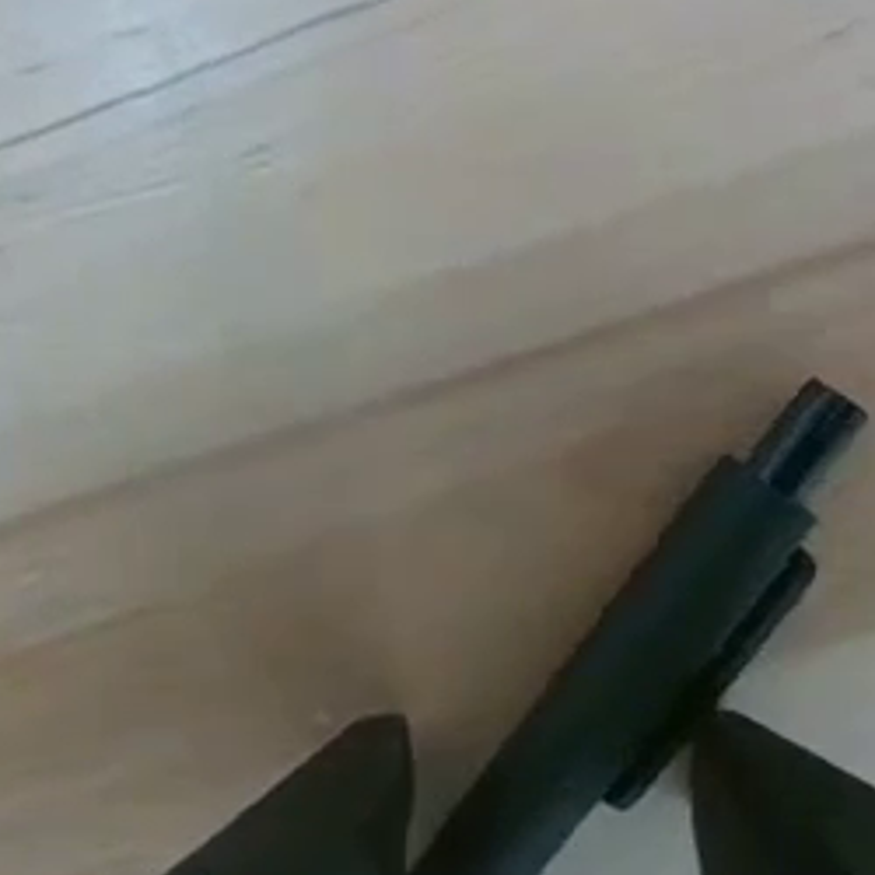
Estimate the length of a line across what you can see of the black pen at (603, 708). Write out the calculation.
Real span ≈ 1.3 cm
Edges: (558, 674), (670, 759)
Span in the image = √((670 − 558)² + (759 − 674)²) = 141 px
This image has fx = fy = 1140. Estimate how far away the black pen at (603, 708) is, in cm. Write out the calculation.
Distance = focal length × real span ÷ span in the image = 1140 × 1.3 ÷ 141 = 10.5 cm
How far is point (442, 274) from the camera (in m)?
0.094
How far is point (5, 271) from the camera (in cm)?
9.4
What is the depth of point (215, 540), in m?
0.101
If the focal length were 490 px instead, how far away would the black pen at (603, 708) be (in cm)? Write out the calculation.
Distance = focal length × real span ÷ span in the image = 490 × 1.3 ÷ 141 = 4.5 cm
